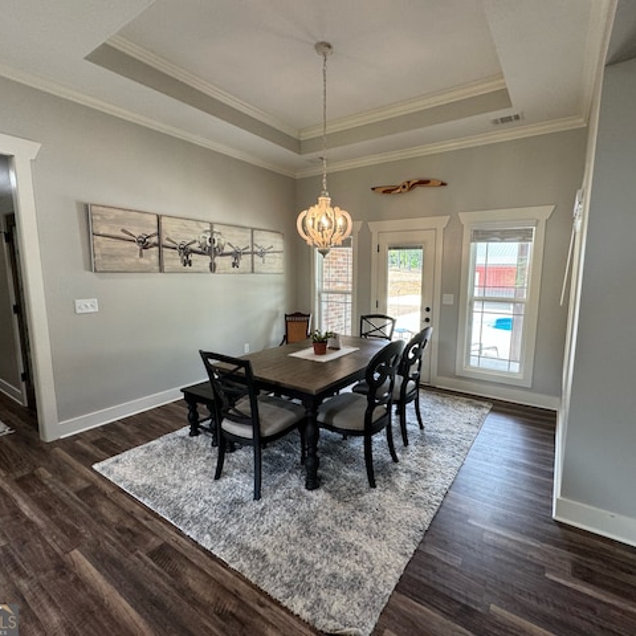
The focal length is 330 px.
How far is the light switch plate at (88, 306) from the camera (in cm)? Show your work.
Edge pixels: (74, 307), (98, 305)
Actual span ≈ 22.0 cm
Apparent span = √((98 - 74)² + (307 - 305)²) = 24 px
Distance from the camera = focal length · actual span / apparent span = 330 · 22.0 / 24 = 302.5 cm
